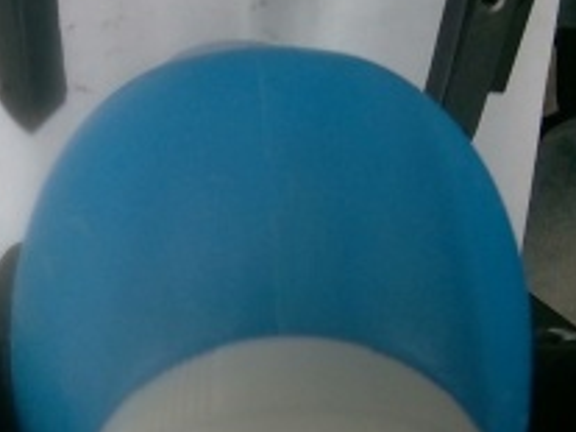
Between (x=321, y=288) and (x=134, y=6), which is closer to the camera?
(x=321, y=288)

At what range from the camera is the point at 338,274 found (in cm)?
8.0

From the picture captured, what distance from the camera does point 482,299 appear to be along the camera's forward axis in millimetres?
88

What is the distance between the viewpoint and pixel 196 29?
270 mm

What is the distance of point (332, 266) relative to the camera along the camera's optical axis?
80 mm

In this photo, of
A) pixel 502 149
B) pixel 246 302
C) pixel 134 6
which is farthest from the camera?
pixel 502 149

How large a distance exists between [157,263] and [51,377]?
0.022 m

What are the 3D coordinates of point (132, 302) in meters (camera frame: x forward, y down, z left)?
(0.076, 0.011, 0.020)

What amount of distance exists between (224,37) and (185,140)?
0.200 m

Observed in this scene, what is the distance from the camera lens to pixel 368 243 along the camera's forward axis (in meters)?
0.083

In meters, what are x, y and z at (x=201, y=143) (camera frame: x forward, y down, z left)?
(0.083, -0.010, 0.012)

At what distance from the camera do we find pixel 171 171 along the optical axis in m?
0.082

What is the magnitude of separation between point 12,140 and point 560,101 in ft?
1.519

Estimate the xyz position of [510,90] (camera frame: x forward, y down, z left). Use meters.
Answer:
(0.286, -0.054, -0.094)

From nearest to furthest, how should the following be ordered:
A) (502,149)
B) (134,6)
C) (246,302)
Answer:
(246,302) < (134,6) < (502,149)

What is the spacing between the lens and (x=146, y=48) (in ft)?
0.887

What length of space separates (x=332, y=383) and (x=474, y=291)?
0.032 metres

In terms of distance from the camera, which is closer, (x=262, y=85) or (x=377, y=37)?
(x=262, y=85)

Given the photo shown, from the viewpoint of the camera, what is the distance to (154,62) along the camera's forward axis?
0.895 feet

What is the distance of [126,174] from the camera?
0.082 meters

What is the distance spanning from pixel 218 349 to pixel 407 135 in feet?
0.138

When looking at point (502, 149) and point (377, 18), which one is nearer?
point (377, 18)

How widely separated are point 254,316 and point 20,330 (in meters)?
0.035
